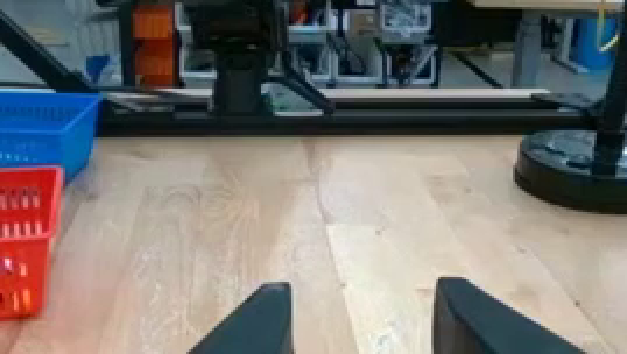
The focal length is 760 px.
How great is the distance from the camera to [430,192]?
630 millimetres

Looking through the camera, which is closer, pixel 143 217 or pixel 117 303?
pixel 117 303

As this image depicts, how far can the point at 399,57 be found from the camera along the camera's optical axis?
2406mm

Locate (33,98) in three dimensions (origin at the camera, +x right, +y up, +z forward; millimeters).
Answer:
(-253, 70, 667)

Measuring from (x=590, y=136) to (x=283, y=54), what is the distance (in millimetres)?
305

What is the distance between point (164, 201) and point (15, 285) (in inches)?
7.54

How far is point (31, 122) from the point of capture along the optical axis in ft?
2.202

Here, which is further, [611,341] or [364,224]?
[364,224]

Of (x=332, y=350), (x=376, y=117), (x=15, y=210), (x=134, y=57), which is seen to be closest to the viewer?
(x=332, y=350)

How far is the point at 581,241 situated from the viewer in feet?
1.815

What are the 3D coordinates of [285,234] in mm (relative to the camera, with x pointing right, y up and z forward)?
(-21, -41, 545)

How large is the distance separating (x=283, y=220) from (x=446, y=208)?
13.2cm

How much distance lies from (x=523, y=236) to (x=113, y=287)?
293mm

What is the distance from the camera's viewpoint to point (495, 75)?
11.991ft

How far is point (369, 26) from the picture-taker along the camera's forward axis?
7.791ft

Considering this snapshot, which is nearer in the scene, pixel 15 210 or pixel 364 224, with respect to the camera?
pixel 15 210

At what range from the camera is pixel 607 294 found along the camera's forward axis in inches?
18.83

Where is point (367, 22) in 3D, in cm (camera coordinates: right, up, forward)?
(16.5, 48.6, 237.1)

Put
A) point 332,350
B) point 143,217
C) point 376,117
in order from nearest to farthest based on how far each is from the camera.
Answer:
point 332,350
point 143,217
point 376,117

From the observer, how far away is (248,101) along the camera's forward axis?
2.469 feet

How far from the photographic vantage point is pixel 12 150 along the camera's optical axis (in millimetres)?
578

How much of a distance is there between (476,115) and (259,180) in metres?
0.270

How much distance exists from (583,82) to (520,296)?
355.0 centimetres
